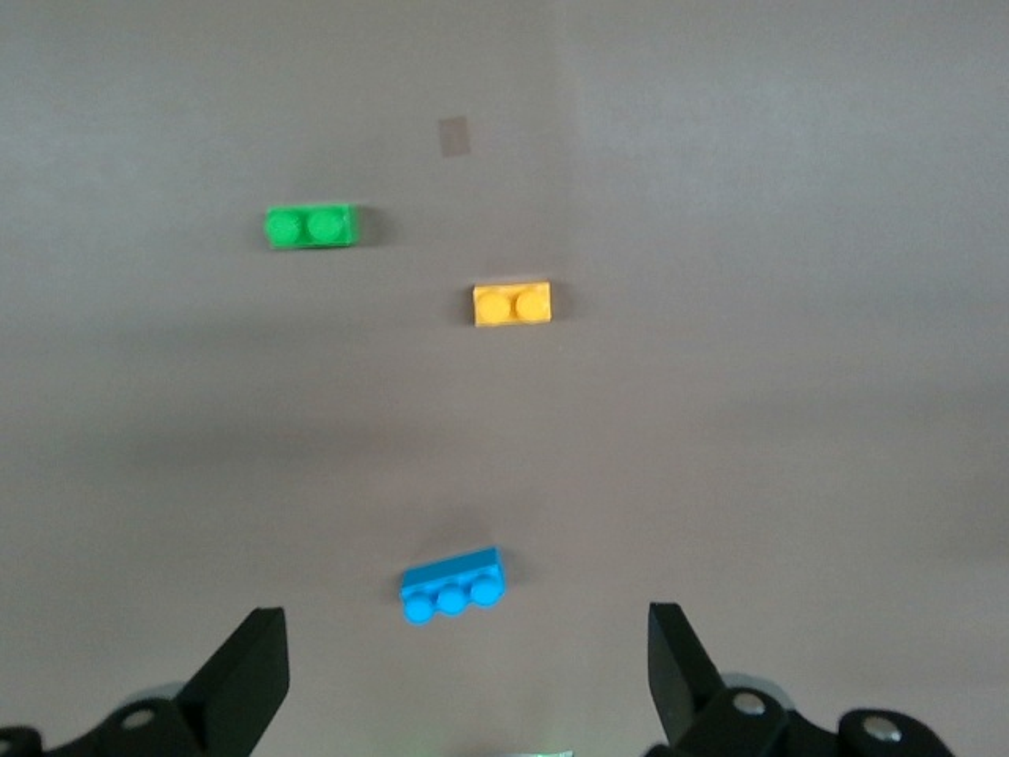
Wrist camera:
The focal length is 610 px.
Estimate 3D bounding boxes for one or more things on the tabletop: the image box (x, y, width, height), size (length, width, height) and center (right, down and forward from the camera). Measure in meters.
1. green toy brick: [263, 205, 96, 44]; [0.064, 0.030, 0.051]; [-0.152, -0.122, 0.492] m
2. blue toy brick: [400, 547, 106, 78]; [0.097, 0.040, 0.042]; [-0.048, 0.193, 0.582] m

